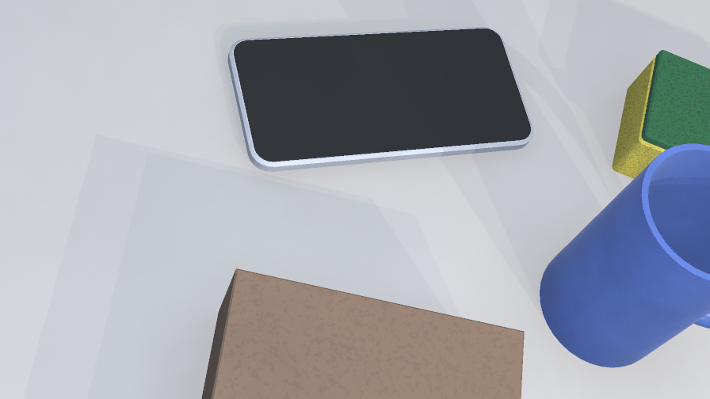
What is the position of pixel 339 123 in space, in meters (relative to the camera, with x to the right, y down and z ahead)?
(-0.008, -0.039, 0.559)

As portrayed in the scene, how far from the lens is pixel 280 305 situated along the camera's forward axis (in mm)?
459

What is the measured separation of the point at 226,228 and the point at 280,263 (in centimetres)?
3.1

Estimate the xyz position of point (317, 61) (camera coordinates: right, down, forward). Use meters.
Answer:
(-0.019, -0.071, 0.573)

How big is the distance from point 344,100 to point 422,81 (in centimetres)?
4.6

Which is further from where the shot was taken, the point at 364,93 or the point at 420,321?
the point at 364,93

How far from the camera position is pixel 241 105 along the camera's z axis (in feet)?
1.806

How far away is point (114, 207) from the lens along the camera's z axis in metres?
0.516

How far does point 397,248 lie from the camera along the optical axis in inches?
21.44

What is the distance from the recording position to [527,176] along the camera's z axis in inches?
22.98

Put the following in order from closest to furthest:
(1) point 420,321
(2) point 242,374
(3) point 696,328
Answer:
1. (2) point 242,374
2. (1) point 420,321
3. (3) point 696,328

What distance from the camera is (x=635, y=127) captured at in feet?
1.920

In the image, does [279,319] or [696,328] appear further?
[696,328]

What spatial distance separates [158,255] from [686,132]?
10.85 inches

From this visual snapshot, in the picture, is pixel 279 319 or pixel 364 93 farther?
pixel 364 93

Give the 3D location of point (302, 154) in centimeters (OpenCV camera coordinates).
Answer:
(-2.6, -2.2, 54.5)

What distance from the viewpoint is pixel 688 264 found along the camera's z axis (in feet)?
1.482

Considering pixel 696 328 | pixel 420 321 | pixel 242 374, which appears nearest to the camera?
pixel 242 374

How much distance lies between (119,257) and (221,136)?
0.083 meters

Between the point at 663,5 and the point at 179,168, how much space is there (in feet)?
1.040

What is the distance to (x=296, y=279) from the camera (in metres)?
0.523

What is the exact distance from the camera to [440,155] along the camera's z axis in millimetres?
573

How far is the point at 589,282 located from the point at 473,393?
0.272 feet
